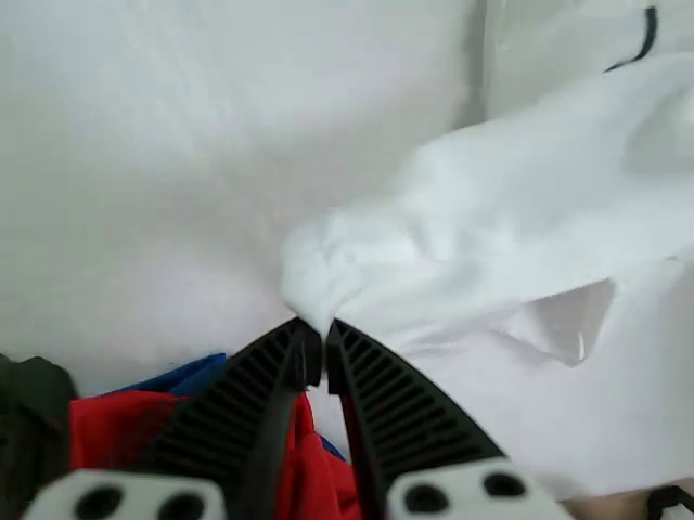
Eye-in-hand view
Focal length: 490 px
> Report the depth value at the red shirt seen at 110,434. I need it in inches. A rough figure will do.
Approx. 8 inches.
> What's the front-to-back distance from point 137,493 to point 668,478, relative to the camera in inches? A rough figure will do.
Approx. 7 inches.
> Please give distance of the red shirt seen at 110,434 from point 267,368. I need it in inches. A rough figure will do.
Approx. 6 inches.
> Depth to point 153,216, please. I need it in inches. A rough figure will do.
Approx. 9 inches.
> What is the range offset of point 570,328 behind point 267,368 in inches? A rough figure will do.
Approx. 4 inches.
